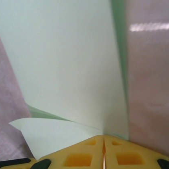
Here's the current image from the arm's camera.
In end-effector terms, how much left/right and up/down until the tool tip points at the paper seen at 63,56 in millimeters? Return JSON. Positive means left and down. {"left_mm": 23, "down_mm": -47}
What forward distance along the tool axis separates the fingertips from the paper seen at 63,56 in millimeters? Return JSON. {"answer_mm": 17}
